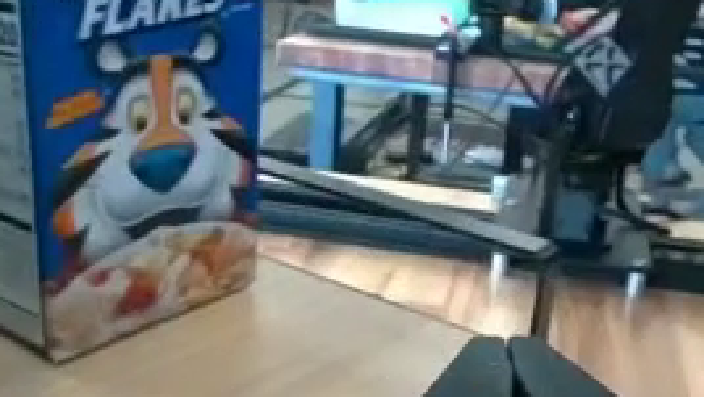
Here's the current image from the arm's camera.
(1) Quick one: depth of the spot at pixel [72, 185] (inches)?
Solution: 8.2
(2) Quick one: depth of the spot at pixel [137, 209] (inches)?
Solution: 8.8
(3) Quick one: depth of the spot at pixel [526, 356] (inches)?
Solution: 3.8
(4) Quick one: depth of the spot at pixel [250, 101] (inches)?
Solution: 9.8
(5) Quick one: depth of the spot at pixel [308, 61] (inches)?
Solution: 70.9
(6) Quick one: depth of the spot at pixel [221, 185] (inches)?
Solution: 9.7
